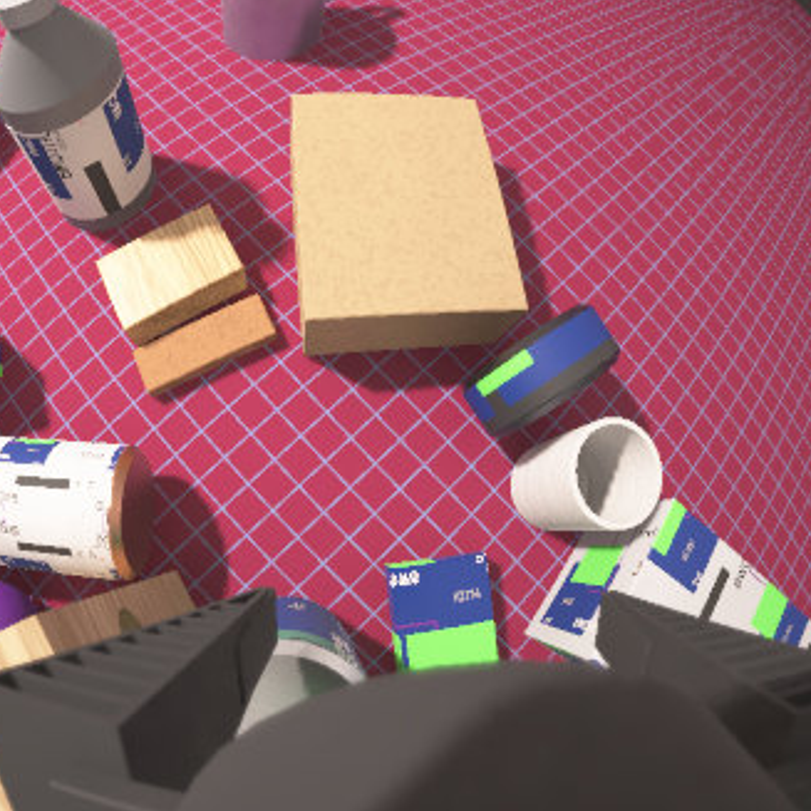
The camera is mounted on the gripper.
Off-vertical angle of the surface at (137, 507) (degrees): 0
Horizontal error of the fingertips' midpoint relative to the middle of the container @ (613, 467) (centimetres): 12
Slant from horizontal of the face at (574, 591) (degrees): 90
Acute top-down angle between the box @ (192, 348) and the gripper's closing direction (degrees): 29
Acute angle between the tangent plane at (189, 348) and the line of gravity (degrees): 90
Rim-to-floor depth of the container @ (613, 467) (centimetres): 7
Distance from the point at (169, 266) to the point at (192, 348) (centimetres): 5
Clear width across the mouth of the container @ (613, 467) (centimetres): 5
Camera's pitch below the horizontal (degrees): 73
